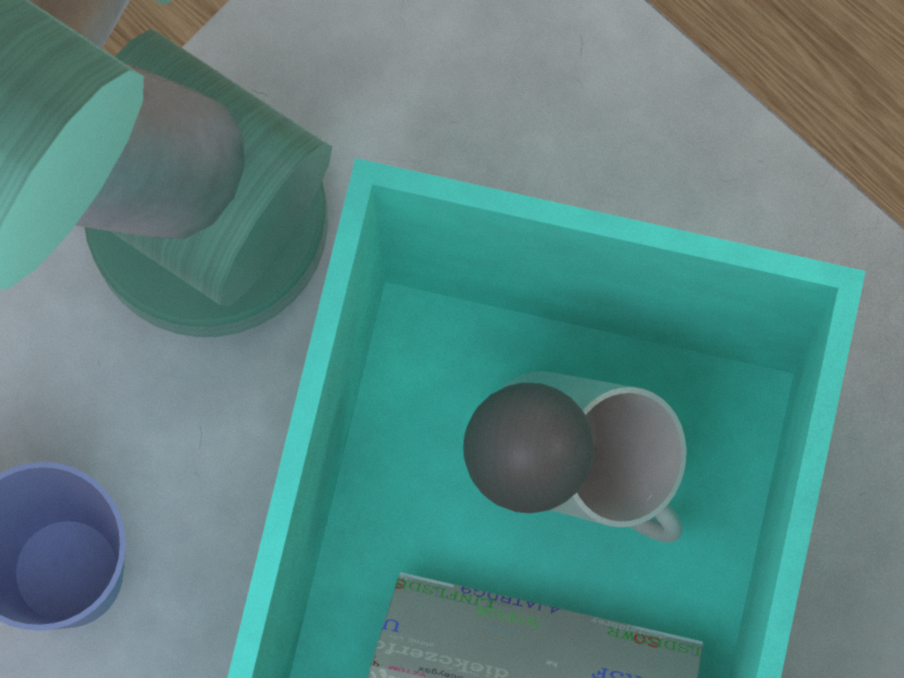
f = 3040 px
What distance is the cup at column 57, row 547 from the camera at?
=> 170 cm
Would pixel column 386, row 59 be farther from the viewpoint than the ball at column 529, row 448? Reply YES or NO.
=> YES
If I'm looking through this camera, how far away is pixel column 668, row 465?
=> 162 cm
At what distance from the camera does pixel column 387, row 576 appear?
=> 169 cm
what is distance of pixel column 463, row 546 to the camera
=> 170 cm
